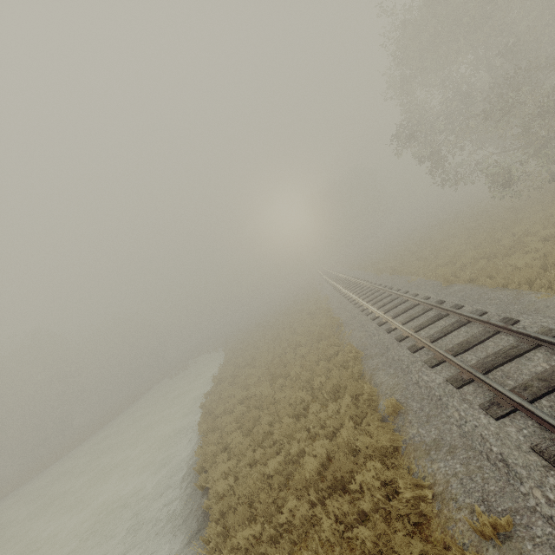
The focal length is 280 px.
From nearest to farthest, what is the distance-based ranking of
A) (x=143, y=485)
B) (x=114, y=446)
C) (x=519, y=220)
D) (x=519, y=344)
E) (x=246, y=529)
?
(x=246, y=529), (x=519, y=344), (x=143, y=485), (x=519, y=220), (x=114, y=446)

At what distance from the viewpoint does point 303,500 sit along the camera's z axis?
245 inches

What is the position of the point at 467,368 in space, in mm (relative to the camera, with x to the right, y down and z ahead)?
(4263, 2030, 6215)

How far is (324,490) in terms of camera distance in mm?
6395

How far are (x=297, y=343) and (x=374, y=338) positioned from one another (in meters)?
7.05

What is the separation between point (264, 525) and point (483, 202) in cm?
3250

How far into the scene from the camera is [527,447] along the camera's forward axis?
4.21 meters

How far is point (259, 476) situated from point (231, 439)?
341 centimetres

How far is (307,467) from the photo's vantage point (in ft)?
21.5

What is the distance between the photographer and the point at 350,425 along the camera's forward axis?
724 cm

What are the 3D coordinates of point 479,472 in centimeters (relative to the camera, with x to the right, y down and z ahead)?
(322, 311, 443)

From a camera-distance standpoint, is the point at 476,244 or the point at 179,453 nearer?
the point at 179,453

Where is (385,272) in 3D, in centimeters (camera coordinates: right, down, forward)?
(960, -42, 2467)

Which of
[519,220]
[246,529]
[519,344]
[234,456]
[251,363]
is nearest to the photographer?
[246,529]

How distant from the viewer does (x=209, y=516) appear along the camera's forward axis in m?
8.06

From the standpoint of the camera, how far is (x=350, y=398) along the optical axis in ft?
27.4

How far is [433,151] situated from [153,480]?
27.4 meters

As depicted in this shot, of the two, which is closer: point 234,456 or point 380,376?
point 380,376

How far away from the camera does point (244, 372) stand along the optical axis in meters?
20.3
